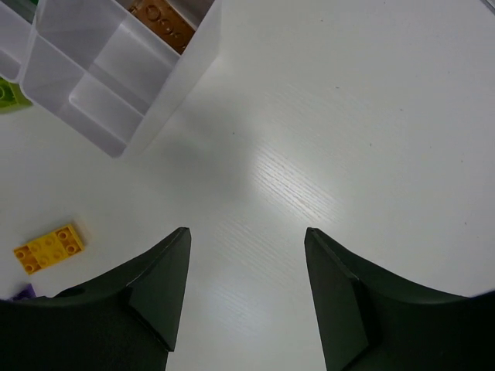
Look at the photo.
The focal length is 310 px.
If a marble started at the yellow lego at (x=47, y=250) and rolled straight toward the right edge of the photo, would it cross the photo's centre line? Yes
Viewing this photo on a small screen that starts at the top and scrolls down, which of the yellow lego at (x=47, y=250) or the lime green lego at (x=12, y=100) comes into view first? The lime green lego
